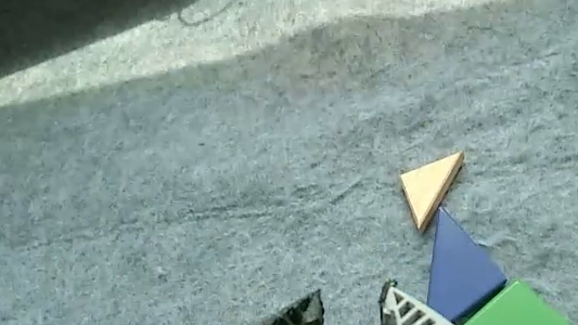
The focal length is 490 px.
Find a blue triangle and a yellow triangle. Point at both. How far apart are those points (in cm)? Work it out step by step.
Blue triangle: pixel (466, 277), depth ≈ 22.1 cm
Yellow triangle: pixel (425, 183), depth ≈ 24.4 cm
Gap in the image plane ≈ 4.7 cm
Depth gap = 24.4 − 22.1 = 2.3 cm
Distance = √(gap in the image plane² + depth gap²) = √(4.7² + 2.3²) = 5.2 cm
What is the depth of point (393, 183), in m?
0.260
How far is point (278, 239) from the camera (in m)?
0.268
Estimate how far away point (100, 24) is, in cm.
38.2
